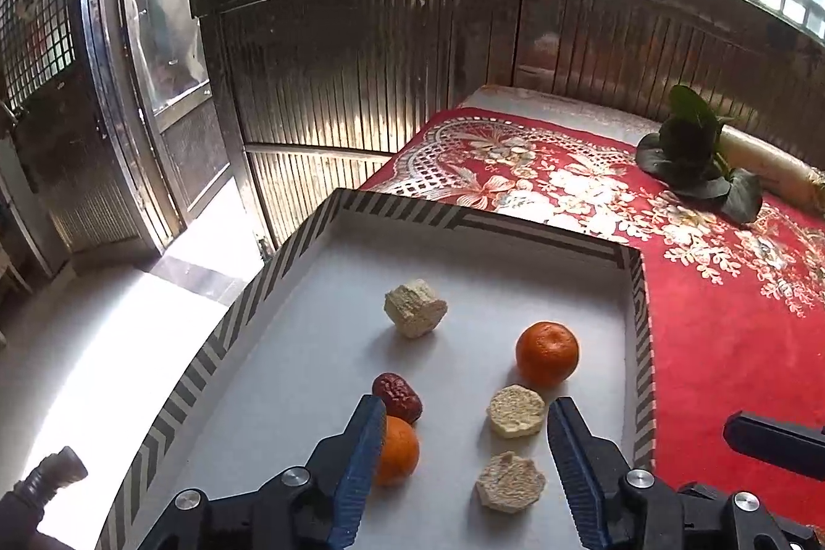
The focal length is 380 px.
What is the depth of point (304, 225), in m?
0.231
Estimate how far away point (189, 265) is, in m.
1.351
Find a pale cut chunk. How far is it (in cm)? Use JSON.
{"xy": [509, 484], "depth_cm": 14.9}
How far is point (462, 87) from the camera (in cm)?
63.8
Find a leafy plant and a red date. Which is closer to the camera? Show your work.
Leafy plant: at (680, 155), depth ≈ 36.1 cm
Red date: at (402, 404), depth ≈ 17.5 cm
Comparison: 17.5 < 36.1
Answer: red date
